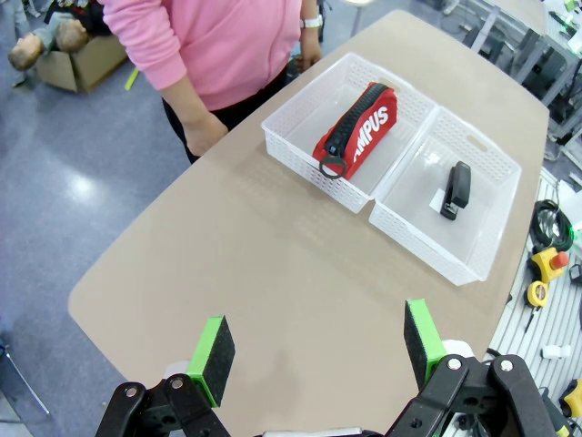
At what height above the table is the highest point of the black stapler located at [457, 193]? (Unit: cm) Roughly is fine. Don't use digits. five centimetres
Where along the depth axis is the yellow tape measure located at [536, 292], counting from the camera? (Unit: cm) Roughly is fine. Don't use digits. sixty-three centimetres
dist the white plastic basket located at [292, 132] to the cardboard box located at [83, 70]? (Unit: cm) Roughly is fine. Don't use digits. one hundred eighty-two centimetres
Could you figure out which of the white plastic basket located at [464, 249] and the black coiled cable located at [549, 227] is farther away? the black coiled cable
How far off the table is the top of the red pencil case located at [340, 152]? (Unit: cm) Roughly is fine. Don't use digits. ten centimetres
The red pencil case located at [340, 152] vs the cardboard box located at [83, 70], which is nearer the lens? the red pencil case
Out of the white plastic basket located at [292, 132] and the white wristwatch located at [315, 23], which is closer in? the white plastic basket
